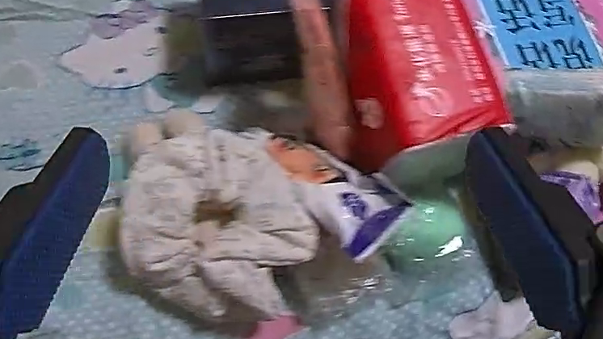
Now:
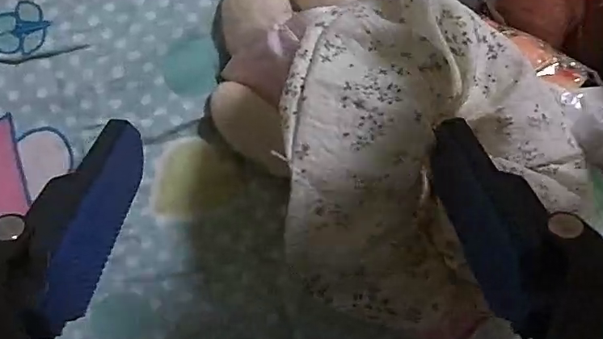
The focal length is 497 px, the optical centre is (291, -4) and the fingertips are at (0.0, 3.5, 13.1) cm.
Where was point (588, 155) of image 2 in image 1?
[320, 226]
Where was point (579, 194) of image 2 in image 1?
[305, 249]
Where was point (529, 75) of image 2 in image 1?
[268, 178]
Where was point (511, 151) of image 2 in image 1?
[250, 221]
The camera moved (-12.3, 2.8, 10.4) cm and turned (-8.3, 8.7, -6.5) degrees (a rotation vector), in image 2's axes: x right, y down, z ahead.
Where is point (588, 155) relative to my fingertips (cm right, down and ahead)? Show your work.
Match in image 1: (320, 226)
Lens distortion: too large to triangulate
Estimated depth ≈ 12.9 cm
Right of the camera ≈ 9.2 cm
Down from the camera ≈ 4.9 cm
Offset = (right, down, depth) - fingertips = (9.2, 4.9, 12.9) - (0.0, 3.5, 13.1) = (9.2, 1.4, -0.2) cm
Between the fingers? no
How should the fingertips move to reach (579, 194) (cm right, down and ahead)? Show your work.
Match in image 1: (305, 249)
Lens distortion: too large to triangulate
Estimated depth ≈ 12.3 cm
Right of the camera ≈ 8.7 cm
Down from the camera ≈ 6.0 cm
Offset = (right, down, depth) - fingertips = (8.7, 6.0, 12.3) - (0.0, 3.5, 13.1) = (8.7, 2.5, -0.8) cm
Between the fingers? no
